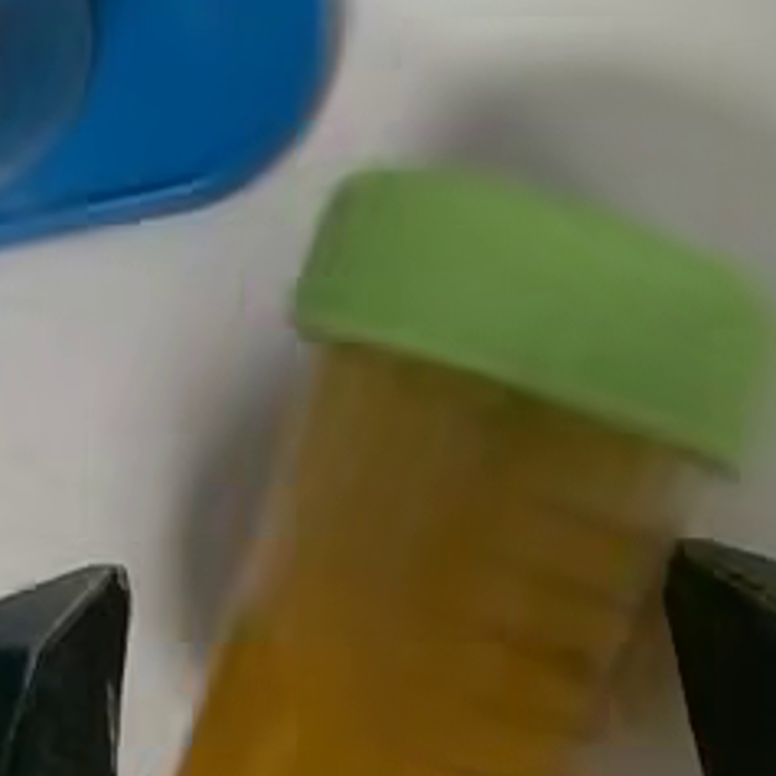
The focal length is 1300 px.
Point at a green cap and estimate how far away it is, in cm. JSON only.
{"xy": [539, 291], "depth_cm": 8.5}
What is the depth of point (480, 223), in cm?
8.5
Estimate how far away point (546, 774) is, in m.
0.091
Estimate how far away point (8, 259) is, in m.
0.123
